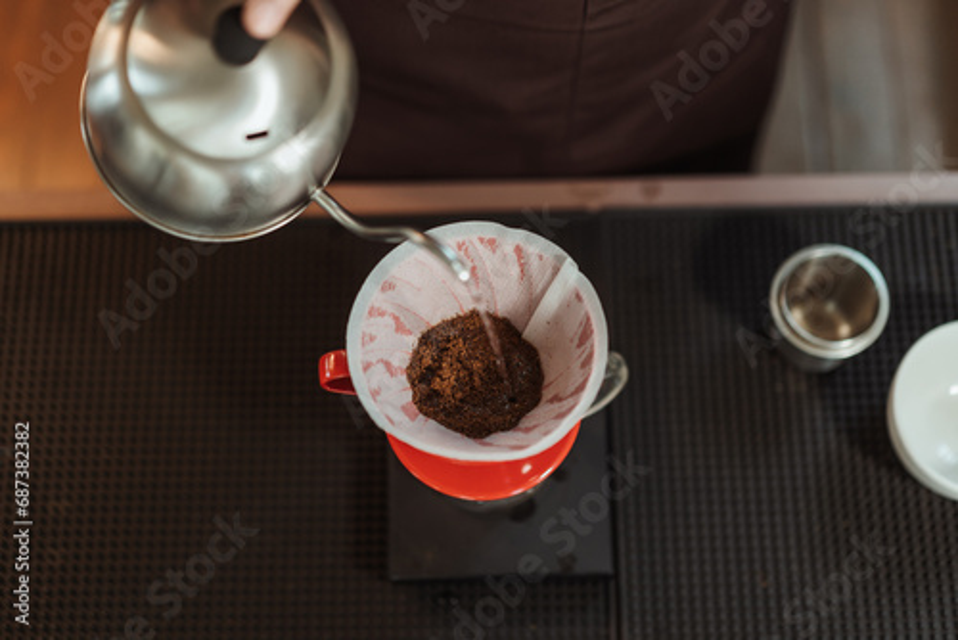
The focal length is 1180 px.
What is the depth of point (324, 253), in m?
0.708
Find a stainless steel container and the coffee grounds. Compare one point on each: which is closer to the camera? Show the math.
Stainless steel container: at (826, 305), depth ≈ 68.8 cm
Coffee grounds: at (474, 376), depth ≈ 55.3 cm
Depths: 55.3 < 68.8
Answer: coffee grounds
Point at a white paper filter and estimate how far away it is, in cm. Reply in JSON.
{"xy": [504, 294], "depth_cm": 56.0}
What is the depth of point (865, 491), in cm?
65.9
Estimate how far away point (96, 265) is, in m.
0.704
